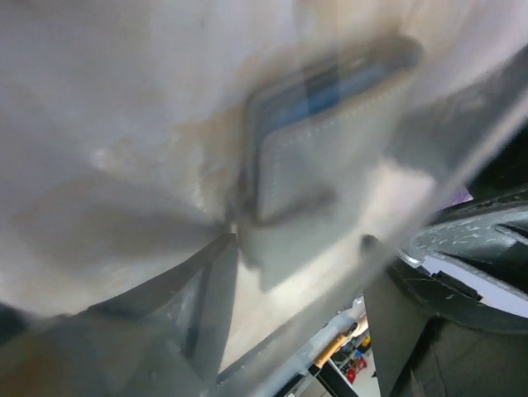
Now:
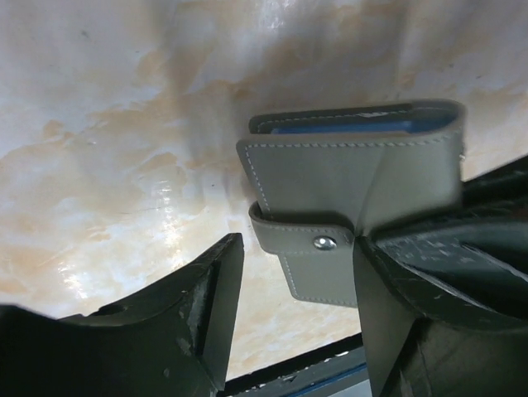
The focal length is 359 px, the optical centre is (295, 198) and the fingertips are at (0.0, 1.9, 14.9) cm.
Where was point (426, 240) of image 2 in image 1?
[466, 225]
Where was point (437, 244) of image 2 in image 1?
[474, 228]
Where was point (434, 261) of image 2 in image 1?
[462, 244]
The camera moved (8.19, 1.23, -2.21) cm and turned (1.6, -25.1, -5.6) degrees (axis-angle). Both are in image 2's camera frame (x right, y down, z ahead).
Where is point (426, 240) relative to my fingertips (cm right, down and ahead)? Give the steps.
Match in image 1: (466, 225)
Lens distortion: small
Without the rotation = (466, 225) rotated by (-1.6, 25.1, 5.6) degrees = (726, 282)
Shift in x = 726 − 426 = 300 px
Pixels from centre = 726 − 295 = 431 px
Depth = (focal length × move right − pixels from centre × move ahead) ÷ shift = (359 × 8.19 − 431 × (-2.21)) ÷ 300 = (2940.21 − (-952.51)) ÷ 300 = 3892.72 ÷ 300 = 13.0 cm
Right of the camera = (x − centre x) × depth ÷ focal length = (426 − 295) × 13.0 ÷ 359 = 4.7 cm
Down from the camera = (y − centre y) × depth ÷ focal length = (240 − 198) × 13.0 ÷ 359 = 1.5 cm
From the fingertips = (right, down, depth) − fingertips = (4.7, 1.5, 13.0) − (0.0, 1.9, 14.9) = (4.7, -0.4, -1.9) cm
Between the fingers? maybe
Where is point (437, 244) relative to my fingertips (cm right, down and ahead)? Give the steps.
Match in image 1: (474, 228)
Lens distortion: small
Without the rotation = (474, 228) rotated by (-1.6, 25.1, 5.6) degrees = (742, 289)
Shift in x = 742 − 437 = 305 px
Pixels from centre = 742 − 295 = 447 px
Depth = (focal length × move right − pixels from centre × move ahead) ÷ shift = (359 × 8.19 − 447 × (-2.21)) ÷ 305 = (2940.21 − (-987.87)) ÷ 305 = 3928.08 ÷ 305 = 12.9 cm
Right of the camera = (x − centre x) × depth ÷ focal length = (437 − 295) × 12.9 ÷ 359 = 5.1 cm
Down from the camera = (y − centre y) × depth ÷ focal length = (244 − 198) × 12.9 ÷ 359 = 1.7 cm
From the fingertips = (right, down, depth) − fingertips = (5.1, 1.7, 12.9) − (0.0, 1.9, 14.9) = (5.1, -0.2, -2.0) cm
Between the fingers? no
